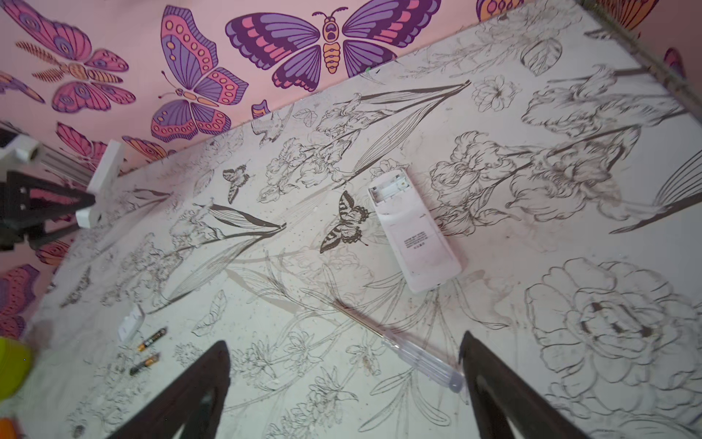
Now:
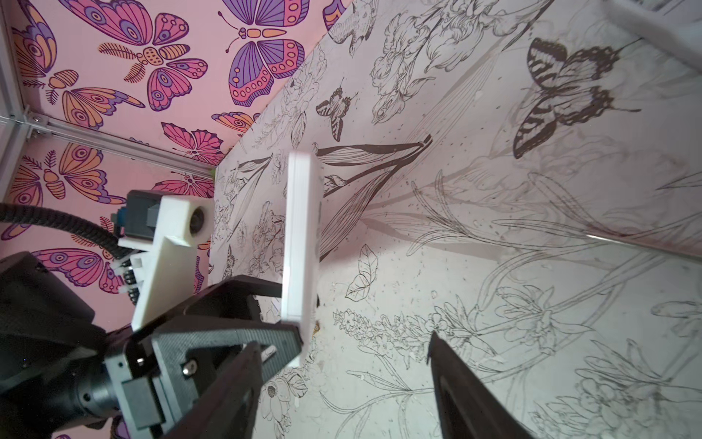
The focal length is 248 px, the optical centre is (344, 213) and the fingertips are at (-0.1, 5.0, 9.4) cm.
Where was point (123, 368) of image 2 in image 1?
out of view
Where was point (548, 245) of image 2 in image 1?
[319, 308]
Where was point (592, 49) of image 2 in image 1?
[361, 207]
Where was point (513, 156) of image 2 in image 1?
[319, 251]
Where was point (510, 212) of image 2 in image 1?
[308, 284]
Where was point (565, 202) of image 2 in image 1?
[332, 284]
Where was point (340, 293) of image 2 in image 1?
[188, 328]
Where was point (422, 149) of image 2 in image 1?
[279, 230]
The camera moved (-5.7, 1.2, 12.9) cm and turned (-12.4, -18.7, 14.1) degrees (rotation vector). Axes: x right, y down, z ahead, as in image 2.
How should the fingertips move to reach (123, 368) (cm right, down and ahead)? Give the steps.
In image 1: out of view, so can't triangulate
Estimated depth ≈ 13.6 cm
Right of the camera ≈ -12.2 cm
Down from the camera ≈ 8.0 cm
From the fingertips = (right, down, depth) − fingertips = (-12.2, 8.0, 13.6) − (-0.1, 5.0, 9.4) = (-12.1, 3.0, 4.2) cm
Would the fingertips close on that exact spot? no
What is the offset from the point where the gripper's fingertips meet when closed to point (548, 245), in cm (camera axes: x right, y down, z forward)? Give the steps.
In image 1: (319, 308)
Lens distortion: small
With the camera's turn undone = (319, 308) rotated by (12.4, 18.7, -14.1) degrees = (417, 246)
Parallax in x = 417 − 548 = -131 px
Pixels from centre = 417 − 344 = 73 px
Depth = (focal length × move right − pixels from centre × move ahead) / parallax = (248 × (-5.7) − 73 × 12.9) / (-131) = (-1413.6 − 941.7) / (-131) = -2355.3 / (-131) = 18.0 cm
Right of the camera ≈ 14.9 cm
Down from the camera ≈ 2.1 cm
From the fingertips = (right, down, depth) − fingertips = (14.9, 2.1, 18.0) − (-0.1, 5.0, 9.4) = (15.0, -2.9, 8.6) cm
Would the fingertips close on that exact spot? no
